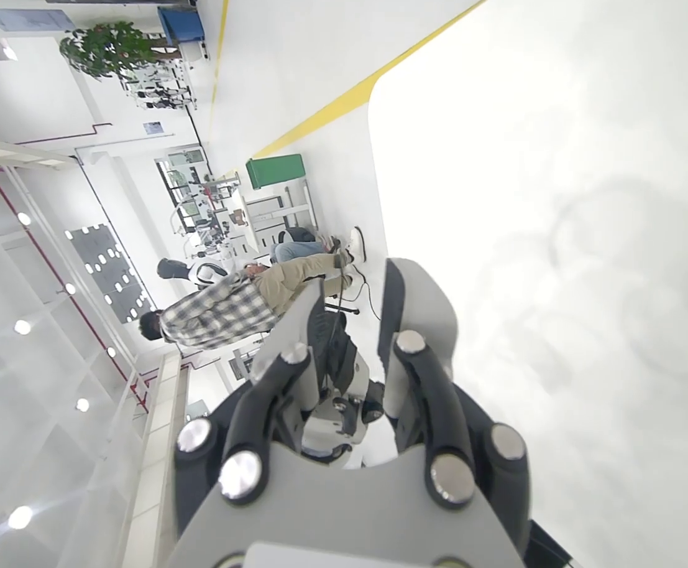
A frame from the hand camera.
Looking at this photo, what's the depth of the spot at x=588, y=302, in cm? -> 22.5 cm
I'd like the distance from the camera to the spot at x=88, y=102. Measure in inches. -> 206.5 in
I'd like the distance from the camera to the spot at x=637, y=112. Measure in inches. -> 6.4 in
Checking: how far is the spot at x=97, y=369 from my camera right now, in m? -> 5.228 m
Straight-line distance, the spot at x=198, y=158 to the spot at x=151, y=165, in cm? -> 93.1 cm
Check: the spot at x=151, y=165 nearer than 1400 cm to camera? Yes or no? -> yes
